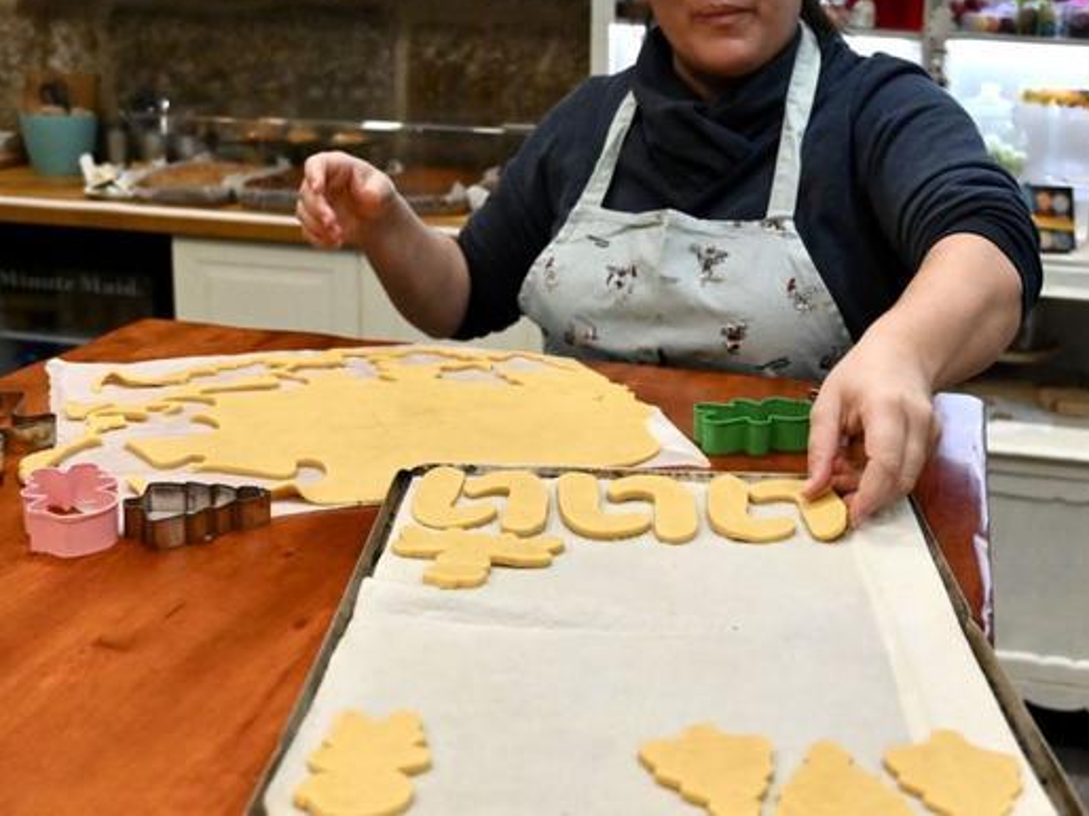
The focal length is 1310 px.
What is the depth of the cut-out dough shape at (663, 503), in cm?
100.0
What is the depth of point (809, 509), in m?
0.992
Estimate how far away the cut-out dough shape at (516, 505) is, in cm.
100.1
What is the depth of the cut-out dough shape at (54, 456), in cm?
109.3
